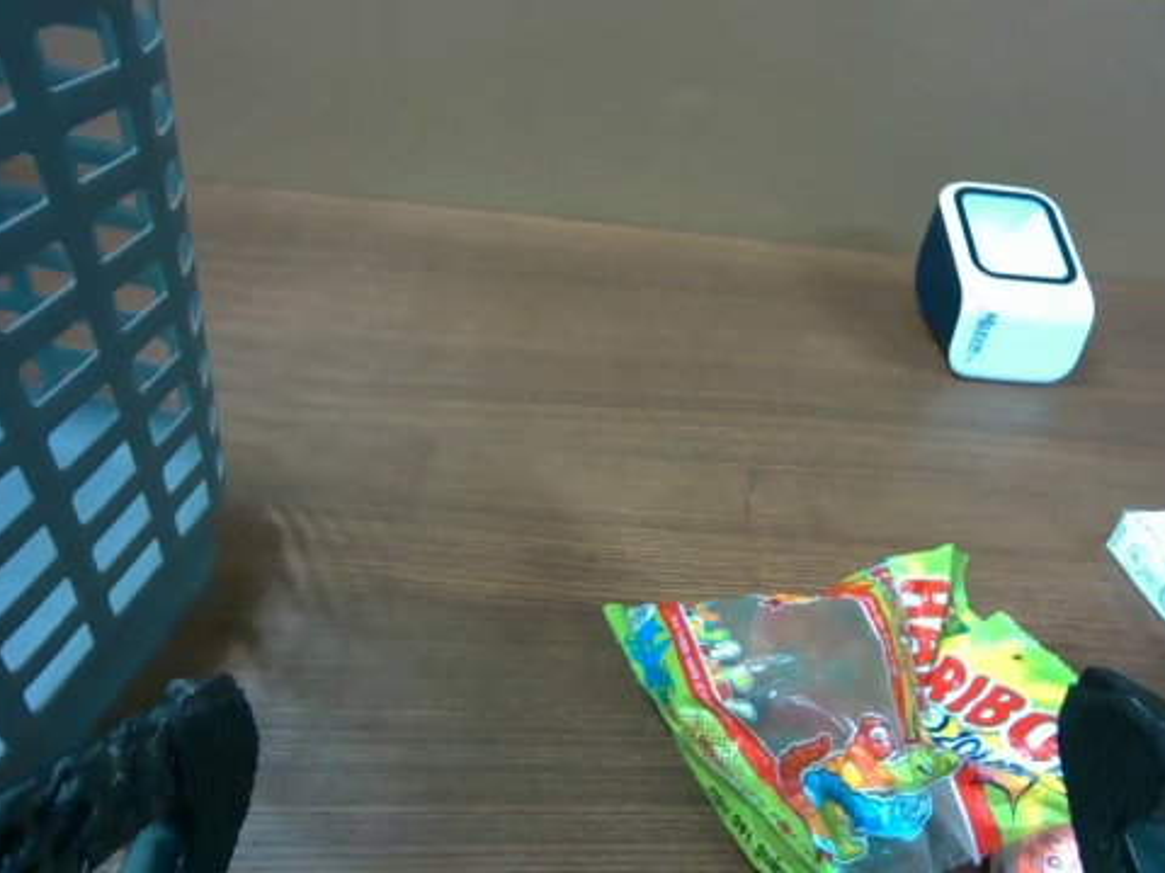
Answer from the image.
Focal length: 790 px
[request] If the camera turned toward the white barcode scanner and badly overshot, from which edge of the view would the white barcode scanner leave, right or left?
[reply] Left.
[request] If you stood in front of the camera, facing it, which way, right or left, would you turn your head to look straight at the white barcode scanner?
[reply] Left.
[request] To drag the bright candy bag at (857,704) toward the centre of the photo, which way should it be pulled, left or right?
[reply] Left.
